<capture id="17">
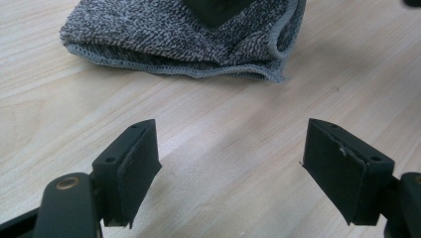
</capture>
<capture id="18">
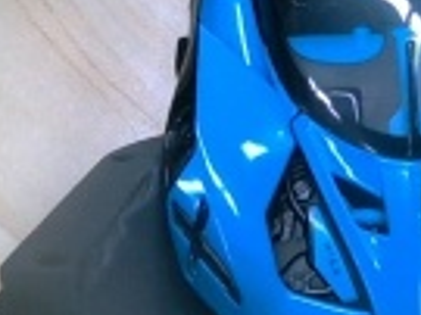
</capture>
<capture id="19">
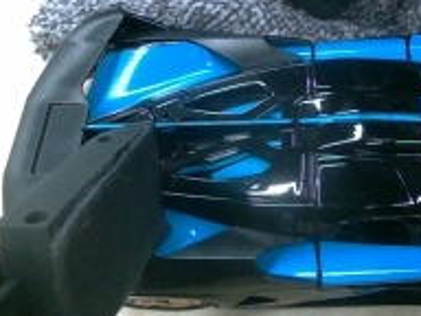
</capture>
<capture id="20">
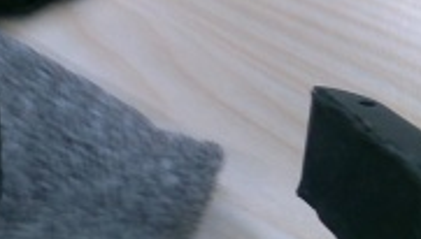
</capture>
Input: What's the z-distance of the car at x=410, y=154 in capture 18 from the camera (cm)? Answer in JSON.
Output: {"result_cm": 7.4}
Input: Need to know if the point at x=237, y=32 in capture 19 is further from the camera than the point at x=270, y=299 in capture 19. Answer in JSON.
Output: {"result": true}
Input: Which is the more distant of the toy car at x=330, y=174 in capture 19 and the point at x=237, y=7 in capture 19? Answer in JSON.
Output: {"result": "point at x=237, y=7 in capture 19"}
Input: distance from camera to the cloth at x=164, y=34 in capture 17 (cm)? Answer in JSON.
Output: {"result_cm": 13.7}
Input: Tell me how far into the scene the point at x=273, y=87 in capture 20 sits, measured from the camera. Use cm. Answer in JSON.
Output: {"result_cm": 16.3}
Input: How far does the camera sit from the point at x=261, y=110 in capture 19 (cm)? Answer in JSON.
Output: {"result_cm": 10.8}
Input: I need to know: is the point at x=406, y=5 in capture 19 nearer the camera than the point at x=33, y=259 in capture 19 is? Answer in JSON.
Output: {"result": false}
